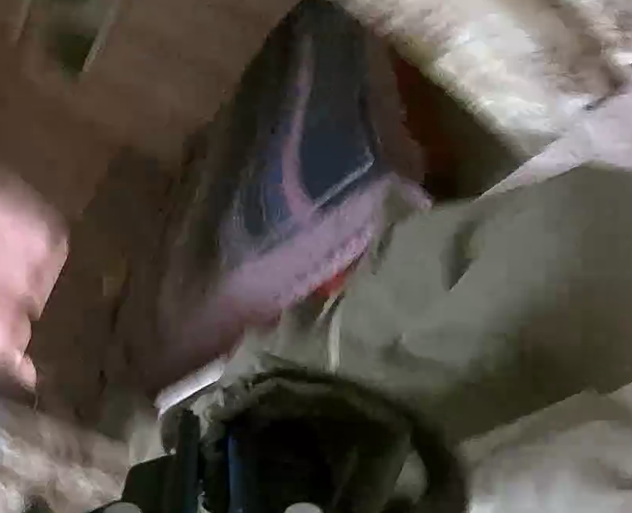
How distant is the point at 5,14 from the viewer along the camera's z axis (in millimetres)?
2608

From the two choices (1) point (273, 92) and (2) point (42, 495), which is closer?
(2) point (42, 495)

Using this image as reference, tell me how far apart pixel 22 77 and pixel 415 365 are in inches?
151.74

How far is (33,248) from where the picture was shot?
273.1 centimetres

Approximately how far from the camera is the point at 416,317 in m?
0.31

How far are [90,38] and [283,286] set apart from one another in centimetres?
249.7

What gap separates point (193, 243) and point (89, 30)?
2003 millimetres

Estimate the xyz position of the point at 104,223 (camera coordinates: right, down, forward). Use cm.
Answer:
(-147.3, -25.5, 314.5)

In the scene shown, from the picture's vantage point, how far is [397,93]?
5.148ft

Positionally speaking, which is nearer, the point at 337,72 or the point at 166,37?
the point at 337,72

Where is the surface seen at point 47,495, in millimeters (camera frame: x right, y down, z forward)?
(-954, 884, 1406)

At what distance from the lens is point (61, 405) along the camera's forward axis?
233.3 centimetres

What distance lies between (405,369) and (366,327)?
64 millimetres

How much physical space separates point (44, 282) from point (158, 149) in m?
1.46

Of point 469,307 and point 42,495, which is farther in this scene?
point 42,495

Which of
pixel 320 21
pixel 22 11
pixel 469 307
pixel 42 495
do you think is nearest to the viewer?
pixel 469 307

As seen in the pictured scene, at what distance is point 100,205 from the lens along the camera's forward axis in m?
3.21

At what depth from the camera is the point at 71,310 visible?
2.67 m

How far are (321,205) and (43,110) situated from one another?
3.08 meters

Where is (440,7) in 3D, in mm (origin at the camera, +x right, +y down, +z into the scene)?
(106, -194, 334)

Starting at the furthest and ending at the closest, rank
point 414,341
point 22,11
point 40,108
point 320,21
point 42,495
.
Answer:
point 40,108
point 22,11
point 320,21
point 42,495
point 414,341

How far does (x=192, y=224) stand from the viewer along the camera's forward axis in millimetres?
2177

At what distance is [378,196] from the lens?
4.173 feet
